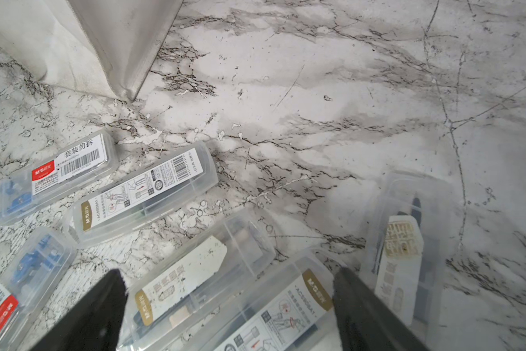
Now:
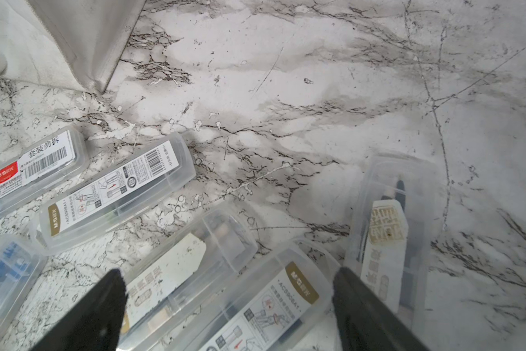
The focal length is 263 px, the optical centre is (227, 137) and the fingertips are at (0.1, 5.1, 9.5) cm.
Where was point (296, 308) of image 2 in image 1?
[311, 314]
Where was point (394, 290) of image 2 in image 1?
[408, 303]
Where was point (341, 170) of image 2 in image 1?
[358, 185]
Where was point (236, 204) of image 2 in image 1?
[256, 212]
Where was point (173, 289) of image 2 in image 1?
[194, 287]
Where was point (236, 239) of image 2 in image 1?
[254, 245]
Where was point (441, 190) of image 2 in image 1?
[457, 210]
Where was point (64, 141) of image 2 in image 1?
[97, 144]
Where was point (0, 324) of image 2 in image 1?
[33, 310]
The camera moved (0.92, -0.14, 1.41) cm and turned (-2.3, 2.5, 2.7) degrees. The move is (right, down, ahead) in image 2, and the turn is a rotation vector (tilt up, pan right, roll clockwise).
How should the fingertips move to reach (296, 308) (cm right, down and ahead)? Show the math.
Same point in image 1: (311, 314)
Lens distortion: small
Without the rotation = (311, 314) rotated by (2.3, -2.5, -2.7) degrees = (304, 293)
Parallax in y = 293 - 308 = -15 px
Pixels from centre = 293 - 137 = 156 px
Depth = (focal length * move down - pixels from centre * move ahead) / parallax = (263 * (-0.14) - 156 * 1.41) / (-15) = (-36.82 - 219.96) / (-15) = -256.78 / (-15) = 17.1 cm
Right of the camera ≈ 4.5 cm
Down from the camera ≈ 10.4 cm
From the fingertips = (right, down, depth) - fingertips = (4.5, 10.4, 17.1) - (0.1, 5.1, 9.5) = (4.4, 5.3, 7.6) cm
Would the fingertips close on that exact spot? no
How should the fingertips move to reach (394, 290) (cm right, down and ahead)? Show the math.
Same point in image 1: (408, 303)
Lens distortion: small
Without the rotation = (408, 303) rotated by (2.3, -2.5, -2.7) degrees = (395, 276)
Parallax in y = 276 - 290 = -14 px
Pixels from centre = 276 - 137 = 139 px
Depth = (focal length * move down - pixels from centre * move ahead) / parallax = (263 * (-0.14) - 139 * 1.41) / (-14) = (-36.82 - 195.99) / (-14) = -232.81 / (-14) = 16.6 cm
Right of the camera ≈ 10.6 cm
Down from the camera ≈ 9.0 cm
From the fingertips = (right, down, depth) - fingertips = (10.6, 9.0, 16.6) - (0.1, 5.1, 9.5) = (10.5, 3.9, 7.1) cm
Would the fingertips close on that exact spot? no
